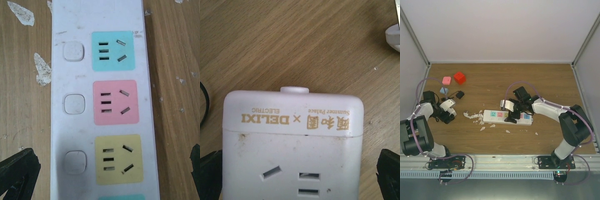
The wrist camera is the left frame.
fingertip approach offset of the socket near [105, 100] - 4.0 cm
